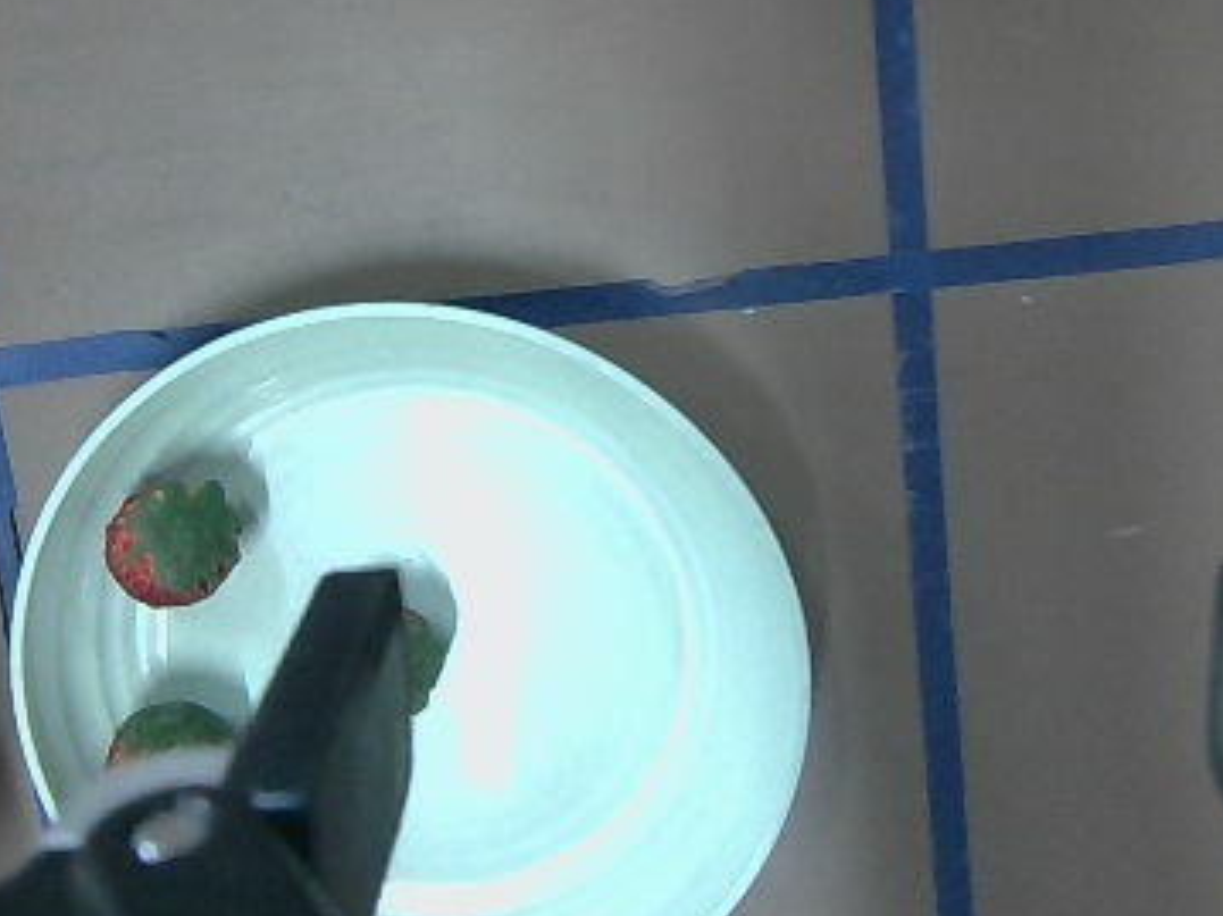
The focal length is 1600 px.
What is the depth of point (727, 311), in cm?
39.1
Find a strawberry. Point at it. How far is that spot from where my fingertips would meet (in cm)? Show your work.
Where the fingertips would meet: at (810, 626), depth ~ 15.9 cm
Strawberry: at (172, 536), depth ~ 37.5 cm
Ahead = object depth - fingertip depth = 37.5 - 15.9 = 21.6 cm
Right of the fingertips ~ -13.4 cm
Down from the fingertips ~ 3.1 cm
Distance = sqrt(ahead**2 + right**2 + down**2) = sqrt(21.6**2 + (-13.4)**2 + 3.1**2) = 25.6 cm
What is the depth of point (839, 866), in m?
0.423
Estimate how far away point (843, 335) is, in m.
0.392
